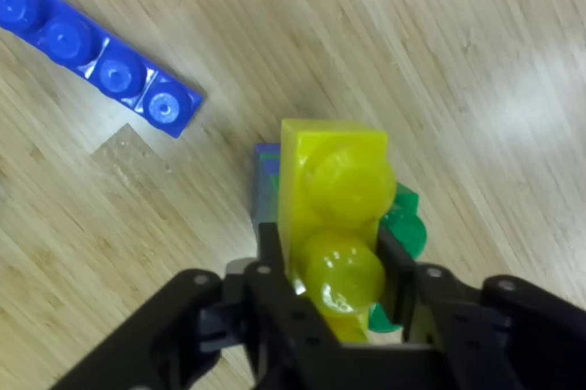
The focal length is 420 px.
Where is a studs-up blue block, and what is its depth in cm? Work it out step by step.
Pixel: (33, 15)
Endpoints: (77, 74), (105, 30)
Size in pixels = √((105 − 77)² + (74 − 30)²) = 52 px
Real size ≈ 3.0 cm
Depth = focal length × real size / size in pixels = 420 × 3.0 / 52 = 24.2 cm
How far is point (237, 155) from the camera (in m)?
0.309
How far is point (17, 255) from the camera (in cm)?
32.1
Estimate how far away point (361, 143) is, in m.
0.144
